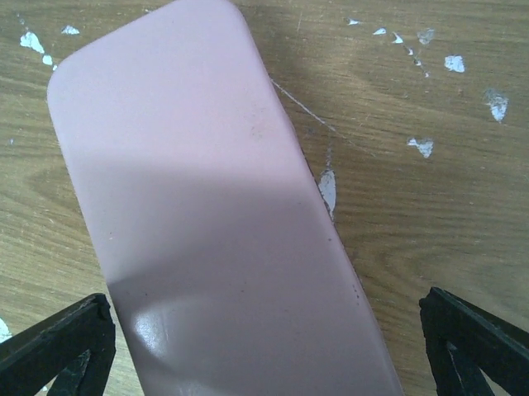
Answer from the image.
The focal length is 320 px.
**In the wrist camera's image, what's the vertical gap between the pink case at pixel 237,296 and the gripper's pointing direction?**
up: 1 cm

